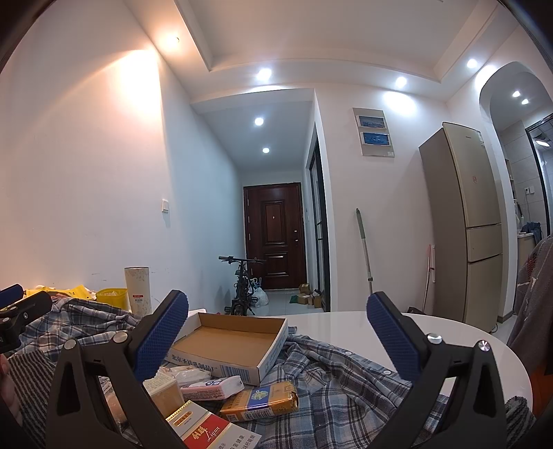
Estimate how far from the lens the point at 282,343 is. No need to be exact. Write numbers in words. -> Thirty-seven centimetres.
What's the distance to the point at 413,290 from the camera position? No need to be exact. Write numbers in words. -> One hundred forty-eight centimetres.
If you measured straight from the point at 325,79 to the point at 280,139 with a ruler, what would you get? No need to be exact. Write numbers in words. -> One hundred thirty-four centimetres.
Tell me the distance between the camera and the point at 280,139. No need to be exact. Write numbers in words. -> Two hundred ninety-three centimetres.
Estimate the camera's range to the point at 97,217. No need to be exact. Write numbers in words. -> Seventy-seven centimetres.
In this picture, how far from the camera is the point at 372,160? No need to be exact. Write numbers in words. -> One hundred sixty centimetres.
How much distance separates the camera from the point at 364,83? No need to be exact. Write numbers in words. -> One hundred sixty-five centimetres.
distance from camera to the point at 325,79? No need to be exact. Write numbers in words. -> One hundred sixty-six centimetres.
